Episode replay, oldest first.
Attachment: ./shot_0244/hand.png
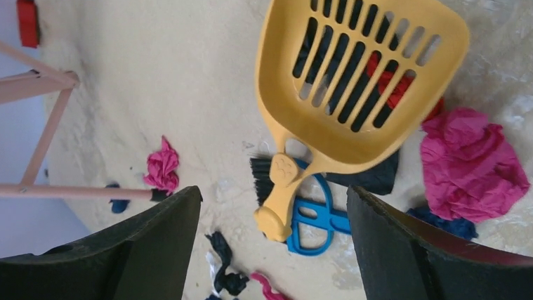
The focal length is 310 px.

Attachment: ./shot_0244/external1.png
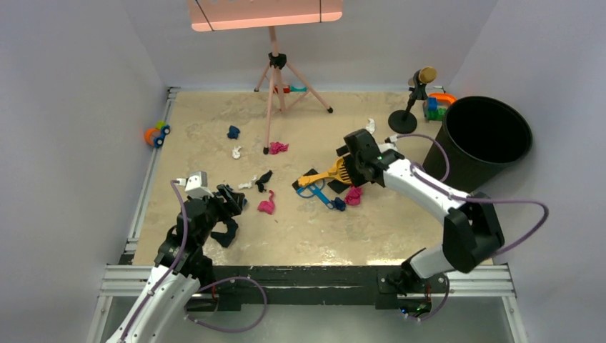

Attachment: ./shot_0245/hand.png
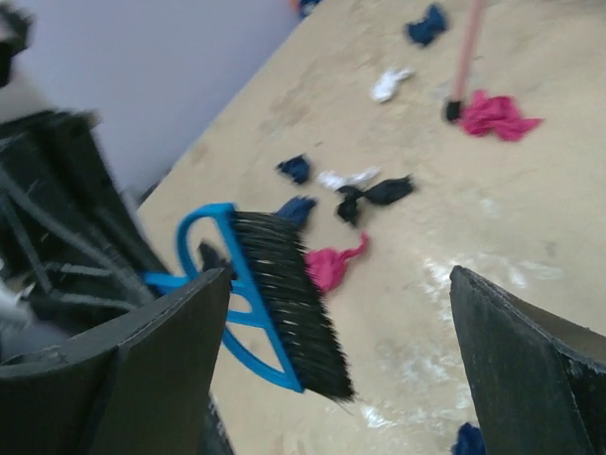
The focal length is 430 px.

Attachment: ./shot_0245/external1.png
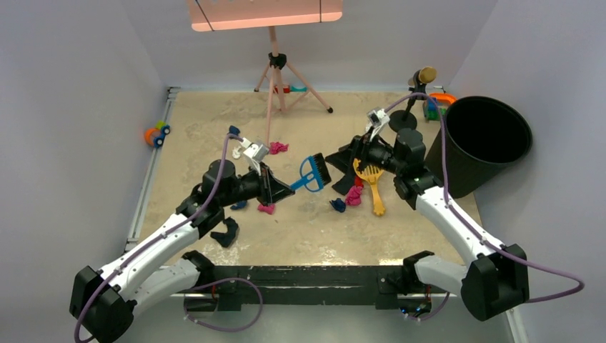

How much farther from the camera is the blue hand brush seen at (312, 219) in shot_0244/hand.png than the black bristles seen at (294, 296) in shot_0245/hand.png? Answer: 0.099 metres
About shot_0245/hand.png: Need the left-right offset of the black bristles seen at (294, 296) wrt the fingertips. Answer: left: 0.017 metres
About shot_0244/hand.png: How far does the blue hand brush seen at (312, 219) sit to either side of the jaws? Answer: right: 0.037 metres
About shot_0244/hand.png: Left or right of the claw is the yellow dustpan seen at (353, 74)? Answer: right
